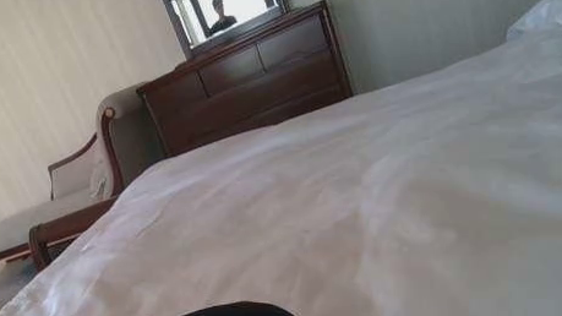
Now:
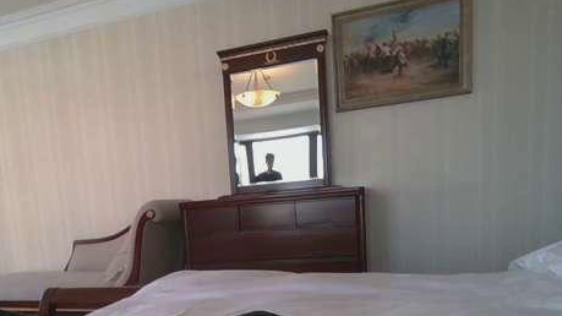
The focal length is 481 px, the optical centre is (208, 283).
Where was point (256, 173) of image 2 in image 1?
[209, 24]
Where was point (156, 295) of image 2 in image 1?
[133, 201]
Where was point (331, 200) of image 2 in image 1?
[294, 28]
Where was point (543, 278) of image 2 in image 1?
[550, 36]
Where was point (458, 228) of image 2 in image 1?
[442, 10]
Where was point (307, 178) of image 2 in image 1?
[264, 10]
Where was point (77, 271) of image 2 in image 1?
[63, 195]
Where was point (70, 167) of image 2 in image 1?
[12, 90]
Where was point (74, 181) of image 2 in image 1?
[22, 104]
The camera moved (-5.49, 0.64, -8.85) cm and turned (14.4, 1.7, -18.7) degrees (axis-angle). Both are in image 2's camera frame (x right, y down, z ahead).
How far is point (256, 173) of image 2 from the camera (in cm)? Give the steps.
In image 1: (209, 24)
Lens distortion: small
Without the rotation = (209, 24) rotated by (-14.4, -1.7, 18.7) degrees = (252, 172)
Parallax in x = 252 - 256 = -4 px, too small to triangulate
Estimated depth ≈ 340.2 cm
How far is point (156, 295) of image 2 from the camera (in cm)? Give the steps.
In image 1: (133, 201)
Lens distortion: small
Without the rotation = (133, 201) rotated by (-14.4, -1.7, 18.7) degrees = (130, 299)
Parallax in x = 130 - 156 = -26 px
Pixels from centre = 130 - 208 = -78 px
Depth = (focal length * move right - pixels from centre * move ahead) / parallax = (481 * (-5.49) - (-78) * (-8.85)) / (-26) = (-2640.69 - 690.3) / (-26) = -3330.99 / (-26) = 128.1 cm
